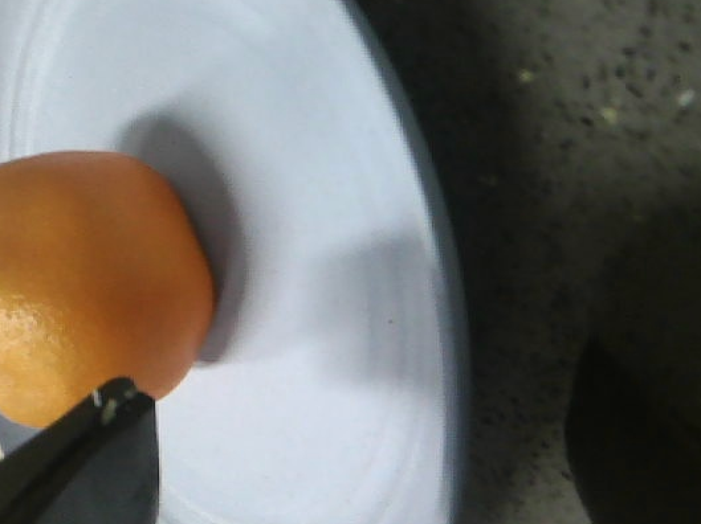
| the point at (220, 434) depth beyond the point at (23, 418) (millimetres) | 37 |
| depth reading for the point at (223, 5) (millimetres) | 158 |
| farther one between the point at (292, 48) and the point at (245, 263) | point at (245, 263) |
| direct distance the point at (220, 434)–the point at (223, 5) (millimetres) | 121 |
| the point at (90, 506) distance to camera (millimetres) | 93 |
| Euclidean distance the point at (23, 418) to the point at (292, 48) (millimetres) | 110 |
| the point at (443, 143) camera range (millimetres) | 134 |
